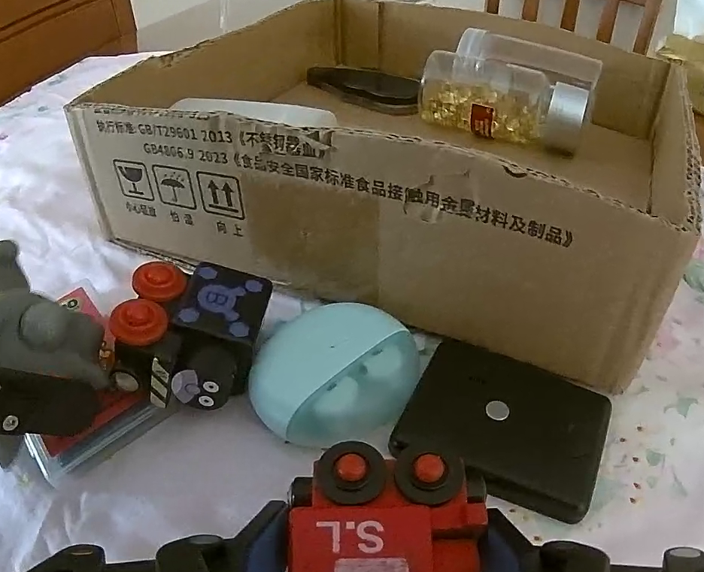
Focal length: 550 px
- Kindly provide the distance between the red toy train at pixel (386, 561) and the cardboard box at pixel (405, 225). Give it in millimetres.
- 105 millimetres
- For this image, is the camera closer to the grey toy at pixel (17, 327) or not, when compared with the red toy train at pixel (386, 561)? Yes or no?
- No
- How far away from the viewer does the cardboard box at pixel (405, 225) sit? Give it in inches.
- 7.0 inches
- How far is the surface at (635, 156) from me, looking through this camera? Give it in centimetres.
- 31.3 centimetres
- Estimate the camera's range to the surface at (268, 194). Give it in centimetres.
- 19.7 centimetres
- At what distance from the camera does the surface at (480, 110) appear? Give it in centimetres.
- 29.1 centimetres
